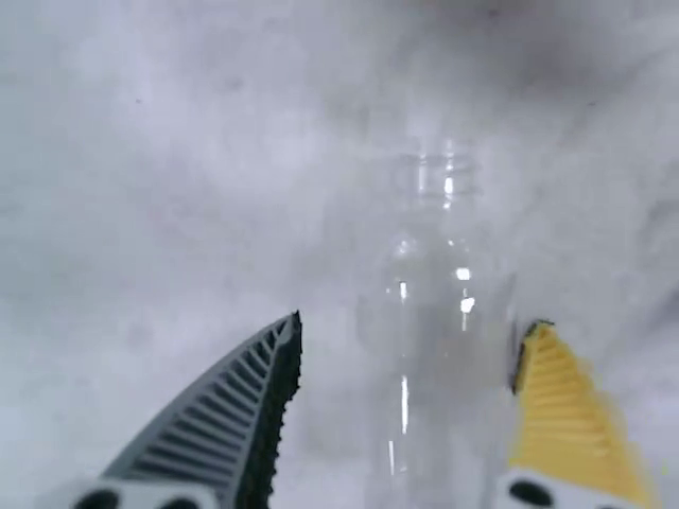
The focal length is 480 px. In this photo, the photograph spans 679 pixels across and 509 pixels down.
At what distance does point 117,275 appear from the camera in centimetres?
14.1

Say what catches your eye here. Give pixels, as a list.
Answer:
- uncapped clear bottle (437, 265)

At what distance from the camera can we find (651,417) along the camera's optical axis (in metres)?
0.158

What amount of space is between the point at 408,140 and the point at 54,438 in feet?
0.482

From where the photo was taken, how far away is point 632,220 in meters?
0.137

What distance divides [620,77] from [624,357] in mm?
84

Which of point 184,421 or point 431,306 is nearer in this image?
point 184,421

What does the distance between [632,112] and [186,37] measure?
0.119 meters

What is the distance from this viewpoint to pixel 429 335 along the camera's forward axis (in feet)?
0.463

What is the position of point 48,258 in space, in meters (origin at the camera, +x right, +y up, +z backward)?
(-0.085, -0.001, -0.139)

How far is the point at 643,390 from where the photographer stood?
15.5 cm

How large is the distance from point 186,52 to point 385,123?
0.179ft

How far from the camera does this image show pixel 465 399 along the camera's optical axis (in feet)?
0.456

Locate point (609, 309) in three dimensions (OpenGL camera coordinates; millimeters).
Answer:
(81, -16, -146)

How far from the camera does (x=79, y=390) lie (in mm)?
152

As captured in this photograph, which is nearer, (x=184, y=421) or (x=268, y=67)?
(x=184, y=421)

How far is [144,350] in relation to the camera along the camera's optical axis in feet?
0.486
